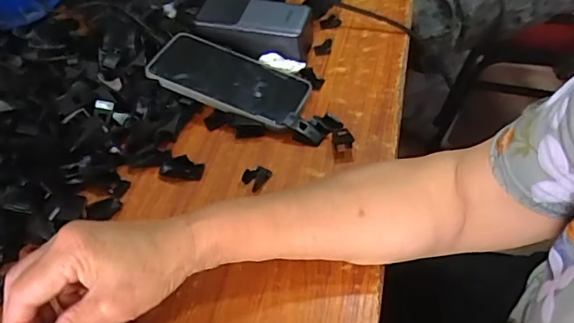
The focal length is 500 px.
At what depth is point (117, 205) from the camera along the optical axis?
0.454m

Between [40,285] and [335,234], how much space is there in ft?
0.656

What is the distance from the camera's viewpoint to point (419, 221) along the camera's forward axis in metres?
0.372

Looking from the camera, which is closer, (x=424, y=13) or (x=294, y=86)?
(x=294, y=86)

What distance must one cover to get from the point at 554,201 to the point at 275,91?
11.94 inches

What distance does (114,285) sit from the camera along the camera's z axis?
0.315m

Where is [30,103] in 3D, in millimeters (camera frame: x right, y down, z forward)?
(-235, -53, 459)

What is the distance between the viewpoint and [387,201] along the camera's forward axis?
373mm

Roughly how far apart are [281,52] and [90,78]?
0.208 m

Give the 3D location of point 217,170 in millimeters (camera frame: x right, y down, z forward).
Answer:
(-67, 8, 479)

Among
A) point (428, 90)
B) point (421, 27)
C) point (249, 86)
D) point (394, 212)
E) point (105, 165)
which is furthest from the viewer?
point (428, 90)

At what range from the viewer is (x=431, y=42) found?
2.830ft

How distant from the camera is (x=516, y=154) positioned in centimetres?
32.0

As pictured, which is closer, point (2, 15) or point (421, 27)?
point (2, 15)

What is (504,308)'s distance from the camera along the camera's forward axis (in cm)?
43.3

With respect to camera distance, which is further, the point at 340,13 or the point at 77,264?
the point at 340,13

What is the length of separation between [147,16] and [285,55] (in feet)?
0.568

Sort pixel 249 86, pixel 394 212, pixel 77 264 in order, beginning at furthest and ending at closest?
pixel 249 86, pixel 394 212, pixel 77 264

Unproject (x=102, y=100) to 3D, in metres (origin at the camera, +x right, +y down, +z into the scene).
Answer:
(-0.183, -0.060, 0.496)

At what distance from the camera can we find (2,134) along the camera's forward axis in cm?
43.8

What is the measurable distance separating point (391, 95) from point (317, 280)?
23.8cm

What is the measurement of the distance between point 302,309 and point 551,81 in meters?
1.279

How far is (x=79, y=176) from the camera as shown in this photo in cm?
46.7
